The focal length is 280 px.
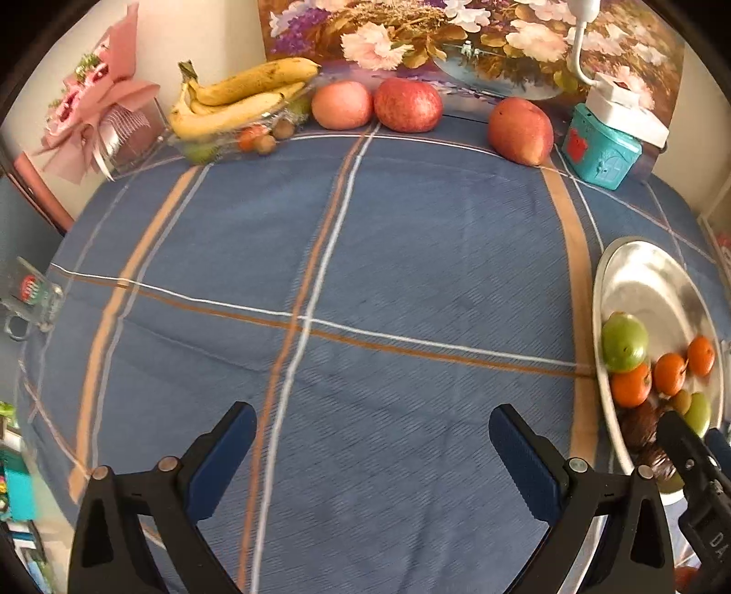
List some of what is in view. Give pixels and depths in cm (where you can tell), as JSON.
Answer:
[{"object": "blue cloth", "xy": [366, 256], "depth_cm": 20.2}, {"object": "plate", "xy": [640, 274]}]

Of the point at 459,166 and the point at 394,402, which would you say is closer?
the point at 394,402

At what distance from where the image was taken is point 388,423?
15.8 cm

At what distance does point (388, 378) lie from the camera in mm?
168

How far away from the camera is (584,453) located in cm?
13.4

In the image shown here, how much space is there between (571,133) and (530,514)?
39.2 cm

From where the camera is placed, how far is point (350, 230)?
0.698 ft

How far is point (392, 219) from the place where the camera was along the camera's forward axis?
213 mm

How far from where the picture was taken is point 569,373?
0.517ft

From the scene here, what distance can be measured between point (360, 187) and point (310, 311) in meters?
0.124

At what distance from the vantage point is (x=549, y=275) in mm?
183

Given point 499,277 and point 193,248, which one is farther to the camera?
point 193,248

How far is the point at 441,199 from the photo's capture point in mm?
217

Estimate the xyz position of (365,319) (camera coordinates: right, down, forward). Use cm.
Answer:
(-0.3, -0.1, 18.4)

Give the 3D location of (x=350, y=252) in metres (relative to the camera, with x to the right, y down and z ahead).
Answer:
(-0.014, -0.051, 0.205)

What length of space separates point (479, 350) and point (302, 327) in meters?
0.117

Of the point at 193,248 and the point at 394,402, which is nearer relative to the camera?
the point at 394,402

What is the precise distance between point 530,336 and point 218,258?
25.3cm
